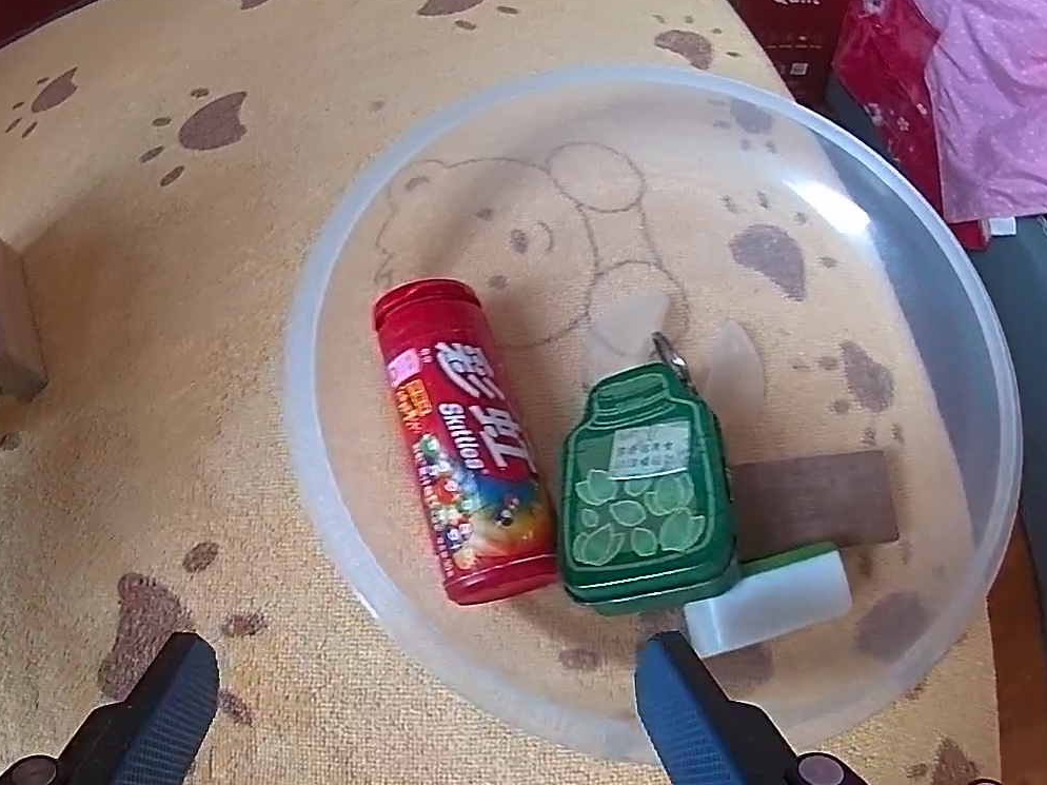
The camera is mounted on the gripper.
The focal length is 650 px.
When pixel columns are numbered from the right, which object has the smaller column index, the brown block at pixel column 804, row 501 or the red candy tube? The brown block
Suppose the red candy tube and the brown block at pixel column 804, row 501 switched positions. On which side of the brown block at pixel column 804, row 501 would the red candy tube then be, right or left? Right
